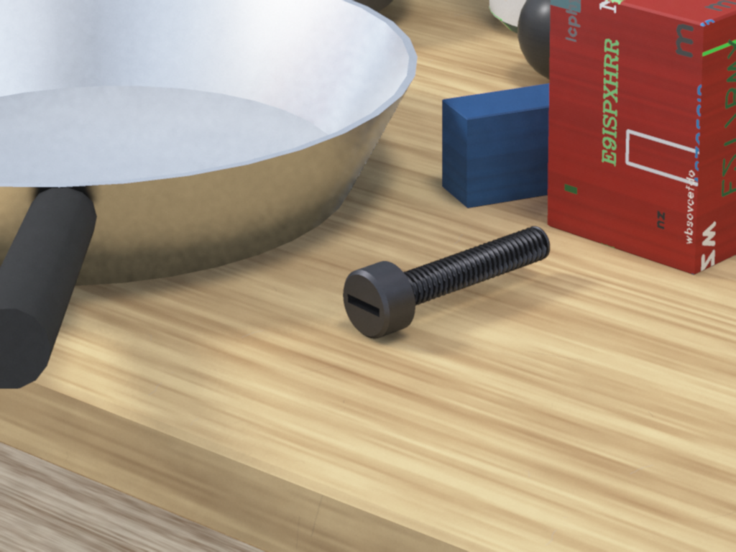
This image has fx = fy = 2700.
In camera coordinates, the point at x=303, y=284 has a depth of 899 mm.
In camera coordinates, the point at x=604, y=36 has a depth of 897 mm.
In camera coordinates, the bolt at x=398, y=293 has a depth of 850 mm.
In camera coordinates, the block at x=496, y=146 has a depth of 954 mm.
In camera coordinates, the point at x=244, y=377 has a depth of 834 mm.
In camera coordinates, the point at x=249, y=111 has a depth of 1044 mm.
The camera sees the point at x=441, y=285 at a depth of 869 mm.
